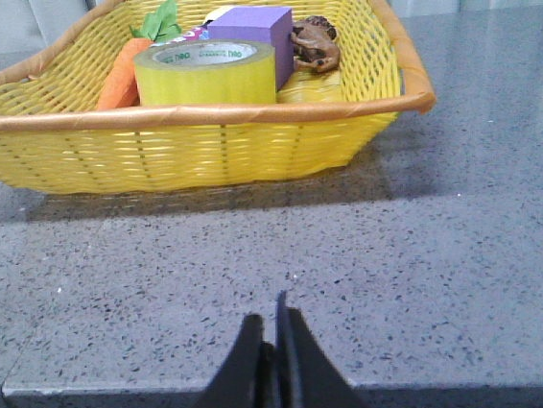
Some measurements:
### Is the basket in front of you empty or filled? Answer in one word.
Filled

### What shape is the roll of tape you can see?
It is round, like a short cylinder.

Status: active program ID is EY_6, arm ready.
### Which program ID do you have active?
Program ID EY_6.

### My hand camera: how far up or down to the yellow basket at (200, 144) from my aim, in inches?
Up: 0.6 inches

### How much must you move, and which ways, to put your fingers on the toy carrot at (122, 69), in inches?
Left: 5.4 inches, up: 1.8 inches and forward: 14.0 inches

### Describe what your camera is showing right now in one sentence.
A yellow woven basket with a brown rim sits on a speckled grey surface, holding a carrot, a roll of tape, a purple box and a few other items, with dark gripper tips at the bottom of the view.

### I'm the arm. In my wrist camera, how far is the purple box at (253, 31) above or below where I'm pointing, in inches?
Up: 3.1 inches

